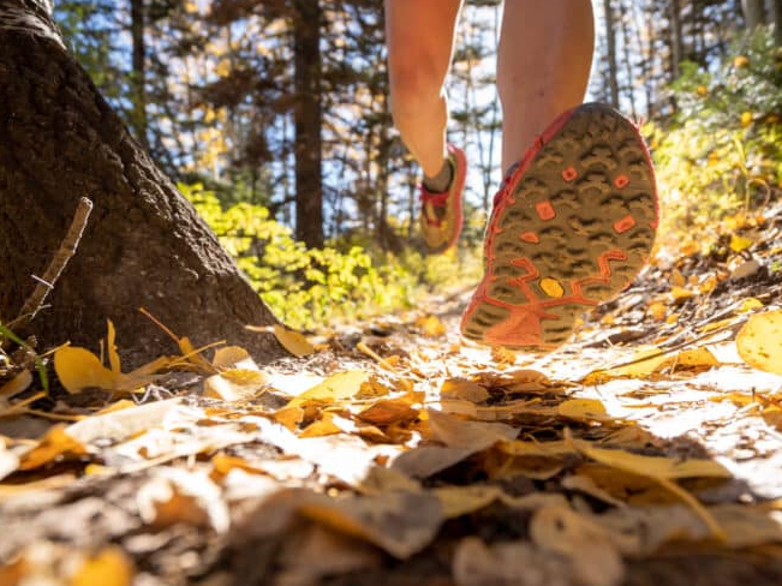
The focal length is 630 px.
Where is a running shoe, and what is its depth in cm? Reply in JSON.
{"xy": [563, 231], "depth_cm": 47.0}
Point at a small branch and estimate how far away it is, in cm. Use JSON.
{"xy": [55, 263], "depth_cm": 41.9}
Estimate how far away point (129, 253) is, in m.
0.49
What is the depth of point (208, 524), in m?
0.22
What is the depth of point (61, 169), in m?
0.48
